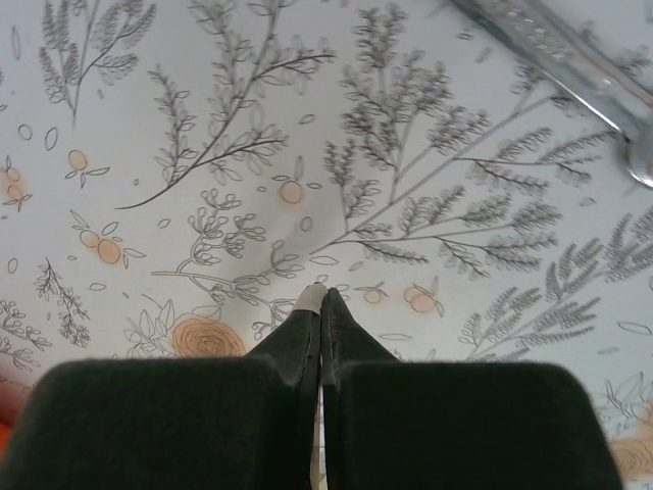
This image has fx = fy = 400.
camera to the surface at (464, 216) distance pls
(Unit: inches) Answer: 5.7
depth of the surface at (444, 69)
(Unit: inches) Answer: 4.8
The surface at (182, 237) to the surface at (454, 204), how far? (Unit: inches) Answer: 4.4
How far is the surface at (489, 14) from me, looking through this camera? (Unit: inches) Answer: 4.5
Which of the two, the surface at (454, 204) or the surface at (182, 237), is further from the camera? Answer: surface at (182, 237)
